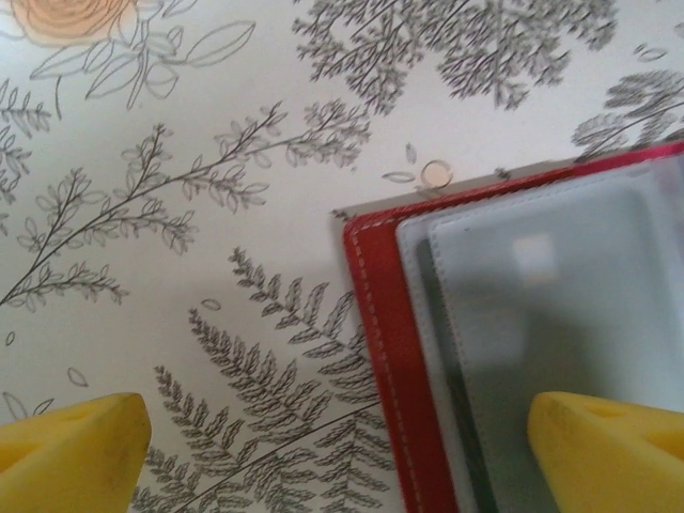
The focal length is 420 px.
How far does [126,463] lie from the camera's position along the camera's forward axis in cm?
8.4

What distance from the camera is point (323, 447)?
10.8cm

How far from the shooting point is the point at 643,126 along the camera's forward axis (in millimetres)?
104

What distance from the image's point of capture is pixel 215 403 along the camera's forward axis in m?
0.110

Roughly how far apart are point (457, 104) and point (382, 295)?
5.3 centimetres

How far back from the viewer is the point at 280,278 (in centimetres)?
11.0

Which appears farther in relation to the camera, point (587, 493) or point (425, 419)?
point (425, 419)

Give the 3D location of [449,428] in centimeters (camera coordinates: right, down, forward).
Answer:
(2.5, 4.1, 10.0)

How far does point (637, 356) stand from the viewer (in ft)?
0.324

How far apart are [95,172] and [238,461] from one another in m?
0.087

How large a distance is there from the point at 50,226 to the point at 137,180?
0.092ft

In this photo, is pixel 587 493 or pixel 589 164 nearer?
pixel 587 493

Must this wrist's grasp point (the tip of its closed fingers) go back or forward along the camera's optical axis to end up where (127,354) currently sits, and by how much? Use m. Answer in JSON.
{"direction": "forward", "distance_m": 0.018}

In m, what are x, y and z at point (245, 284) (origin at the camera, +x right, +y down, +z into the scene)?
(-0.027, 0.007, 0.110)

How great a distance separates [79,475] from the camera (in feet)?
0.225

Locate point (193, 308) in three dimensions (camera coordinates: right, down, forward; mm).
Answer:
(-40, 14, 111)

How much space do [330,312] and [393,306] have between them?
1.7 cm

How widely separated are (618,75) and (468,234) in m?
0.057

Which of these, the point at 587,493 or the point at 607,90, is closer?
the point at 587,493

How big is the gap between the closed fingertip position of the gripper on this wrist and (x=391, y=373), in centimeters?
1.4

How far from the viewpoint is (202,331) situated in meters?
0.111

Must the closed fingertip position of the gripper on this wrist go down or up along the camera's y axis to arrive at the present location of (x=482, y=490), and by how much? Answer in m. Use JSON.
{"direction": "down", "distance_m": 0.022}

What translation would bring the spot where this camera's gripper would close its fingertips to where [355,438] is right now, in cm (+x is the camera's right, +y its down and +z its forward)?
(0.1, 1.3, 1.4)

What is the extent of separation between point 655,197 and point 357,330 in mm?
78

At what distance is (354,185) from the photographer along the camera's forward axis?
0.109 meters
